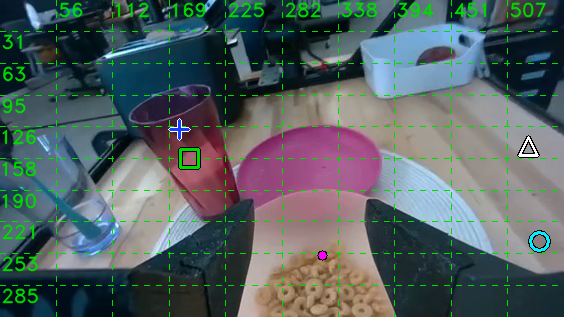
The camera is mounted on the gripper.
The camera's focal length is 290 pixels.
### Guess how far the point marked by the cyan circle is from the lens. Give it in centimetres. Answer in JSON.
{"value_cm": 26.9}

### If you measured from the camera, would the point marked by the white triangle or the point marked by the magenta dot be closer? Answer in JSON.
{"value": "point marked by the magenta dot"}

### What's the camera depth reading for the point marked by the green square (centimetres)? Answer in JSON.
{"value_cm": 30.8}

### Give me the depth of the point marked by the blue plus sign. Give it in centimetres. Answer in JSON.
{"value_cm": 28.6}

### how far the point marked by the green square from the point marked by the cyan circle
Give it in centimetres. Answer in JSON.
{"value_cm": 35.7}

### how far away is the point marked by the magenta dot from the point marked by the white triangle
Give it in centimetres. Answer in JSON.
{"value_cm": 32.1}

